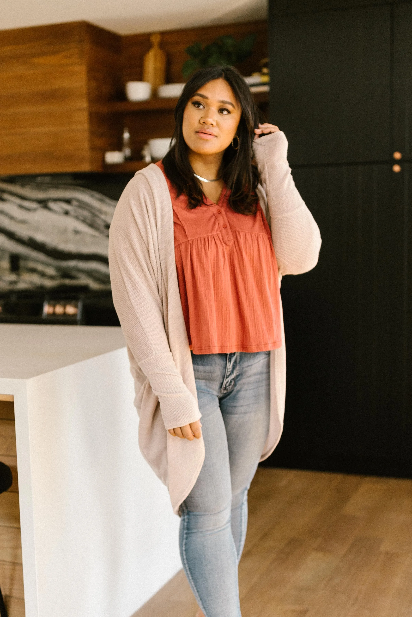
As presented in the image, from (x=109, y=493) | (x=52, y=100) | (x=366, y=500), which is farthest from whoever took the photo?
(x=52, y=100)

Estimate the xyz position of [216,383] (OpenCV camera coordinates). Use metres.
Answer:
(0.03, 0.18, 1.89)

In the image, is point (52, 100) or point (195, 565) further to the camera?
point (52, 100)

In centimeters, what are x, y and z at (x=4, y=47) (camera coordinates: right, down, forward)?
(-103, -133, 419)

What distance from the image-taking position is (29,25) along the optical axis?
4096 millimetres

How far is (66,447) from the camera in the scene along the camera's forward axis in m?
2.09

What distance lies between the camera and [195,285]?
182 centimetres

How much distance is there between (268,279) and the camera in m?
1.91

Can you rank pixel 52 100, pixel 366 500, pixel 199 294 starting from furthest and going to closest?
pixel 52 100 → pixel 366 500 → pixel 199 294

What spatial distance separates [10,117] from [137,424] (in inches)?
92.4

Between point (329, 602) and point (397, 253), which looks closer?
point (329, 602)

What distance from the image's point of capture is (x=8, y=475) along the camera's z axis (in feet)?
6.60

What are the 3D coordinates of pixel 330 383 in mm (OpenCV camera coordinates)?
(577, 347, 3760)

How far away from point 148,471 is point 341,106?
6.42 ft

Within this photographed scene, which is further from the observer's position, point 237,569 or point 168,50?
point 168,50

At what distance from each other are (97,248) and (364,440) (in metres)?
1.89

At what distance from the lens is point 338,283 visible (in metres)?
3.70

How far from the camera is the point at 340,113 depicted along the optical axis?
3.64m

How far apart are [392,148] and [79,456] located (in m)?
2.13

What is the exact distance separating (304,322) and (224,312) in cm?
198

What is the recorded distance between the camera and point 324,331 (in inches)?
147

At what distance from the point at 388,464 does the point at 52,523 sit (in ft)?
6.93

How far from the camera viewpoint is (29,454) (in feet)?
6.32
